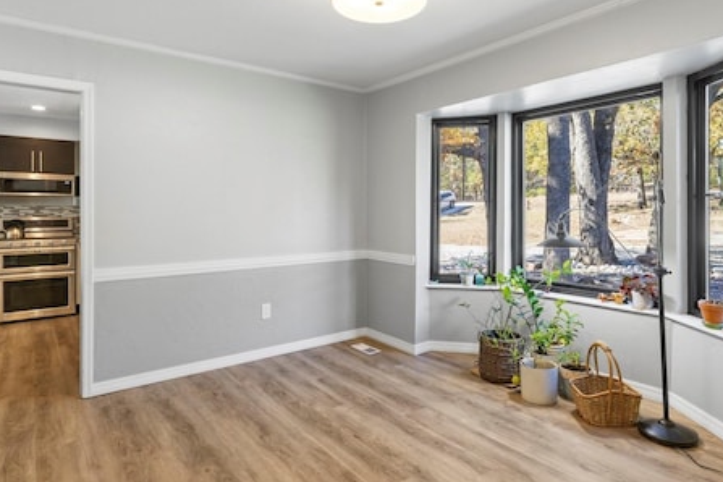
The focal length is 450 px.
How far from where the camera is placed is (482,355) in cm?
341

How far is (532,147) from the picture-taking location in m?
3.86

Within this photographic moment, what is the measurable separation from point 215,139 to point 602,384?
3256 millimetres

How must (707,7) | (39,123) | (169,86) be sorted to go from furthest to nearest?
(39,123)
(169,86)
(707,7)

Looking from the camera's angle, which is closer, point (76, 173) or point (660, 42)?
point (660, 42)

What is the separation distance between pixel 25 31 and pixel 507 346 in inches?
152

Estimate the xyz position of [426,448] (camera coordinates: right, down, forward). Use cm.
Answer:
(35, 110, 245)

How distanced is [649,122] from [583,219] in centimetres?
83

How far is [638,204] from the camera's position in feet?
10.5

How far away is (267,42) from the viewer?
3.19 meters

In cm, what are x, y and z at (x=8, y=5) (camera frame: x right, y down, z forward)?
(-204, -137, 260)

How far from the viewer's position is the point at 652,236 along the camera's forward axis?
124 inches

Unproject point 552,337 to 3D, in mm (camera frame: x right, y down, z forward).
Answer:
(1376, 686, 3263)

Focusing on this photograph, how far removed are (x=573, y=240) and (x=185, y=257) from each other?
9.22 feet

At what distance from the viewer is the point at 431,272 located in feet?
13.8

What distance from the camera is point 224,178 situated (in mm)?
3669

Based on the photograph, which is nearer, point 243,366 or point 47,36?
point 47,36

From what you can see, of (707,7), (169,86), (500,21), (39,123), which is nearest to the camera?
(707,7)

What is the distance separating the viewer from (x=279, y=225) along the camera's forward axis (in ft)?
13.1

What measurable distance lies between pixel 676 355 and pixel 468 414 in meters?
1.36

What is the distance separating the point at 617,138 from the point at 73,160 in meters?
6.07

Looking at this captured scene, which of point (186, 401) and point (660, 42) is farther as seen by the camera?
point (186, 401)

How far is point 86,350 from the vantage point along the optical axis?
315 centimetres
